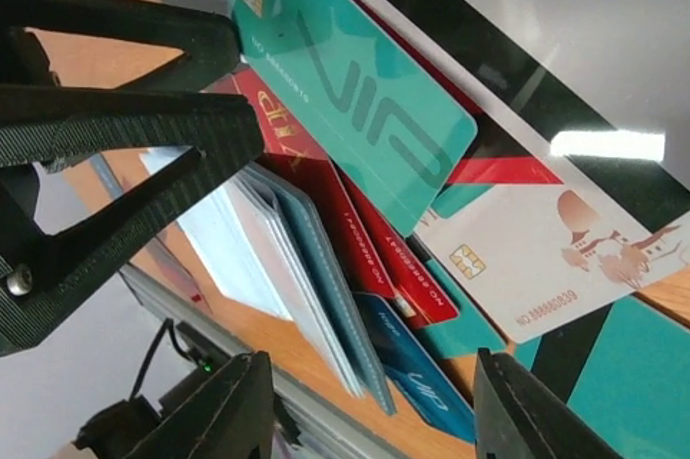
Question: Suppose the image is a map with north at the bottom. Is the thin credit card at (412, 371) north of the teal card at (384, 120)?
Answer: Yes.

Question: First claim: the teal card at (384, 120) is closer to the camera than the thin credit card at (412, 371). Second claim: the thin credit card at (412, 371) is closer to the camera than the teal card at (384, 120). Which should be accepted, the first claim or the second claim?
Answer: The first claim.

Question: If someone viewed this photo upside down, would the teal card at (384, 120) look higher than the thin credit card at (412, 371) to them?
Answer: No.

